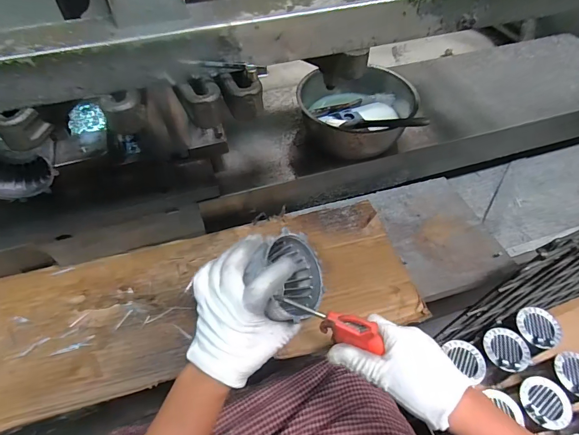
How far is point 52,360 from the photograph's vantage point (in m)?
0.436

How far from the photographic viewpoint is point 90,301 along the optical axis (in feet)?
1.587

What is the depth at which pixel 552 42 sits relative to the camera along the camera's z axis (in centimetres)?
79.8

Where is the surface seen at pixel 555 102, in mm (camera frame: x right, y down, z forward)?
(500, -216, 665)

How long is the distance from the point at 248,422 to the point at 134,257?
0.324 metres

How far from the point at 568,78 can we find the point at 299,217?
2.074 feet

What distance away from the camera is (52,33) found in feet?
0.894

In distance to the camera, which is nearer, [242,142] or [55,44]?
[55,44]

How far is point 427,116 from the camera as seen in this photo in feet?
2.147

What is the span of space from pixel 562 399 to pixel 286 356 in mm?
575

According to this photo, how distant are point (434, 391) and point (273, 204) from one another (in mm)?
357

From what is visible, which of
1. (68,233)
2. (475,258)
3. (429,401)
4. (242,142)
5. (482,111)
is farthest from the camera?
(482,111)

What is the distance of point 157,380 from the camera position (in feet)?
1.405

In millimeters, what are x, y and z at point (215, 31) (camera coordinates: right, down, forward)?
(-59, -149, 283)

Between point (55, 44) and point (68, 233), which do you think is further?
point (68, 233)

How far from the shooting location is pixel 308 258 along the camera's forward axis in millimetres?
427

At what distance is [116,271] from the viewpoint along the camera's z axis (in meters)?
0.504

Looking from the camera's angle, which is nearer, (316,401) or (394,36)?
(394,36)

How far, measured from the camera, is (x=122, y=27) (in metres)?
0.273

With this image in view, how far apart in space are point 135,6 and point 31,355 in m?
0.425

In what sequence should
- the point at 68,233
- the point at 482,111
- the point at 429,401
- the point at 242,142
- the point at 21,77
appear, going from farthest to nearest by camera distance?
the point at 482,111 → the point at 242,142 → the point at 68,233 → the point at 429,401 → the point at 21,77

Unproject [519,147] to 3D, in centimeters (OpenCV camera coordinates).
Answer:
(45.3, -13.8, 69.7)

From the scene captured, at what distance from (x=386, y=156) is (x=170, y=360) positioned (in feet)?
1.445
